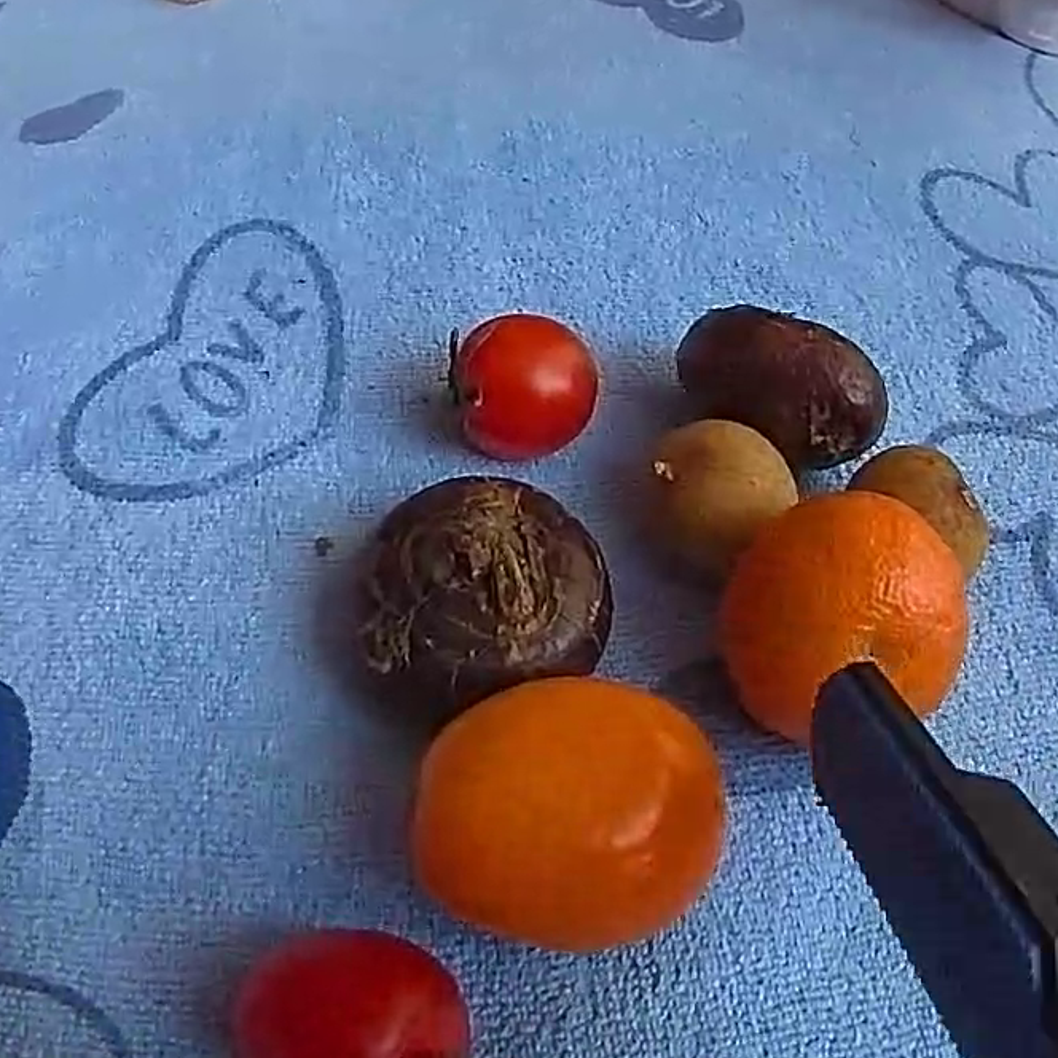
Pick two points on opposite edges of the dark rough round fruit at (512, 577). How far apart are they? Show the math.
Physical span ≈ 3.8 cm
Edges: (359, 631), (599, 548)
Span in the image = √((599 - 359)² + (631 - 548)²) = 254 px
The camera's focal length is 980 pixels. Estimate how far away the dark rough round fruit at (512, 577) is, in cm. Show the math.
Distance = focal length · physical span / span in the image = 980 · 3.8 / 254 = 14.7 cm
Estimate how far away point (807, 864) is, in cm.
12.6
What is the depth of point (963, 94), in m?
0.282
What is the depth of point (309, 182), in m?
0.249
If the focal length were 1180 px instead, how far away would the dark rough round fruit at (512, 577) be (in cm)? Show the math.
Distance = focal length · physical span / span in the image = 1180 · 3.8 / 254 = 17.7 cm
